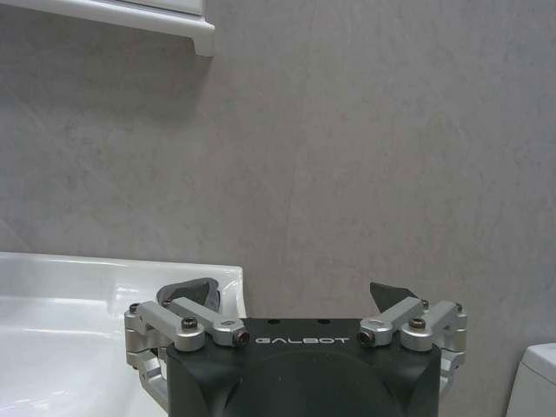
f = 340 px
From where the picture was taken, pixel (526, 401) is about 747 mm away.
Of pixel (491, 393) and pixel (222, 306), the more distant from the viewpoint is pixel (491, 393).
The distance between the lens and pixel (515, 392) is 776 mm.
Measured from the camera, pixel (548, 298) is 773 mm away.
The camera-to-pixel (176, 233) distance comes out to 613 mm.
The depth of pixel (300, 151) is 624 mm.
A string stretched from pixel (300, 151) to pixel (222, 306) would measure 306 mm.
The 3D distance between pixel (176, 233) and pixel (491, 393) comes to 821 mm.
